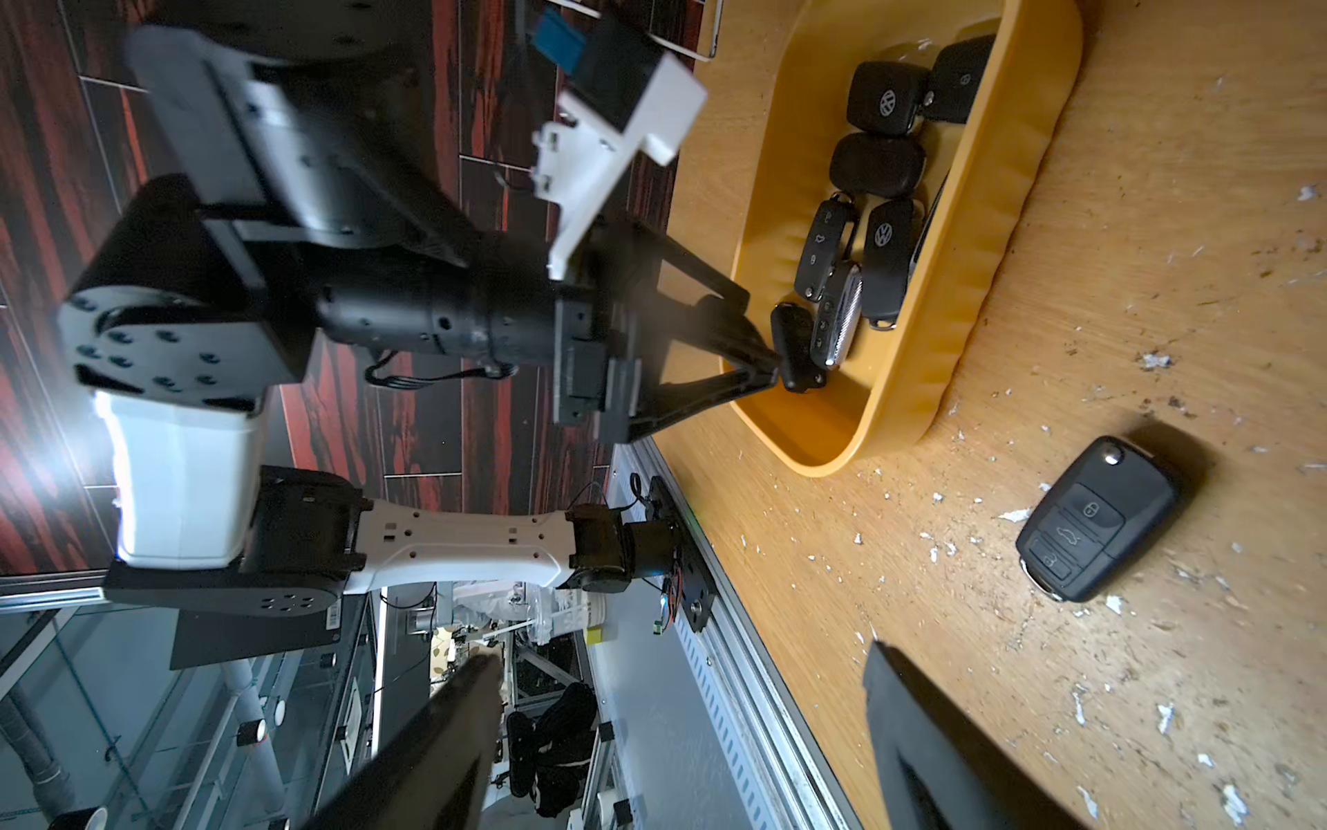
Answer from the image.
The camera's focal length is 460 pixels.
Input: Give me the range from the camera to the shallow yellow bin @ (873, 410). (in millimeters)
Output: The shallow yellow bin @ (873, 410) sits about 215 millimeters away.
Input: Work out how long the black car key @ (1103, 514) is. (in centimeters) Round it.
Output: 6 centimeters end to end.
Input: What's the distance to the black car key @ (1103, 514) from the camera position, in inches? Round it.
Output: It's about 7 inches away.
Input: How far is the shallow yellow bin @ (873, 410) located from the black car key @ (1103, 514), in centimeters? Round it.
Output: Best guess: 9 centimeters.
